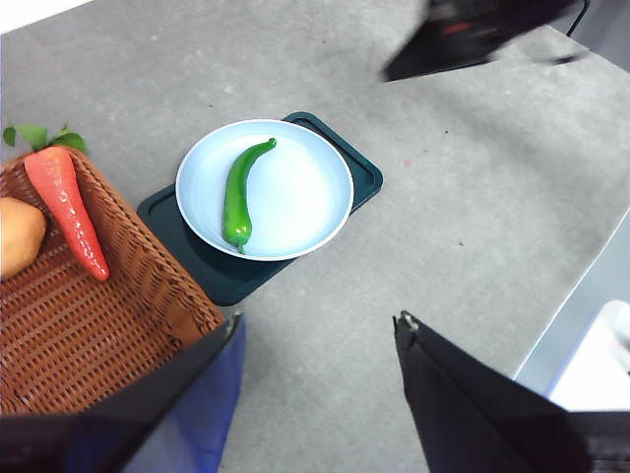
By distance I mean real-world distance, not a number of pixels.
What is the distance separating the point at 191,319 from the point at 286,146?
0.893 feet

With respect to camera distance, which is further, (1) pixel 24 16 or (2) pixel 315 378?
(1) pixel 24 16

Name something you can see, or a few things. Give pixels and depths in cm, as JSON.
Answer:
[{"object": "pepper", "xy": [237, 193], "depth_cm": 50.7}, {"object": "plate", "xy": [320, 187], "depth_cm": 55.3}]

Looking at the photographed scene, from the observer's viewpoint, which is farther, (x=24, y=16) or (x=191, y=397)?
(x=24, y=16)

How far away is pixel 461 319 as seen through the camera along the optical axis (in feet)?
1.591

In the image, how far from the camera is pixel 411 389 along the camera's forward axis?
11.6 cm

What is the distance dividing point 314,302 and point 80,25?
0.548 metres

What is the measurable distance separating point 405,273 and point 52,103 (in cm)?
49.1

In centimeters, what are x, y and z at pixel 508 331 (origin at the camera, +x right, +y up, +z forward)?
(20.0, -10.2, 48.5)

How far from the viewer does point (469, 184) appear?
0.590m

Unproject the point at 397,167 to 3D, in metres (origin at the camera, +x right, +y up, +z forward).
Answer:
(0.099, 0.093, 0.592)

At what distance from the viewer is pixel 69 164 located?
0.445 m

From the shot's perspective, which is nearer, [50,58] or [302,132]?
[302,132]

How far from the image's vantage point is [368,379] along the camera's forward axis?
438mm

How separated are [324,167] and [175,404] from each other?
0.500m

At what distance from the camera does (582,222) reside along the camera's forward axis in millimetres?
580

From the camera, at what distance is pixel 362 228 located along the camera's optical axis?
1.745 feet

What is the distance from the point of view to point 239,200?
501mm
